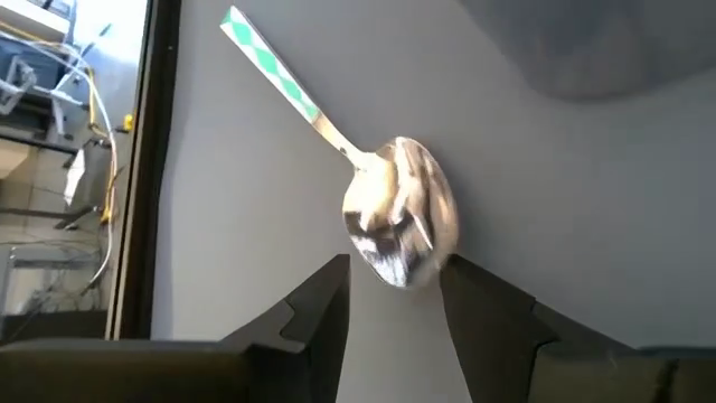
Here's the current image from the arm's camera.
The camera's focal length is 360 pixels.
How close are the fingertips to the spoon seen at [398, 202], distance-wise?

2.0 centimetres

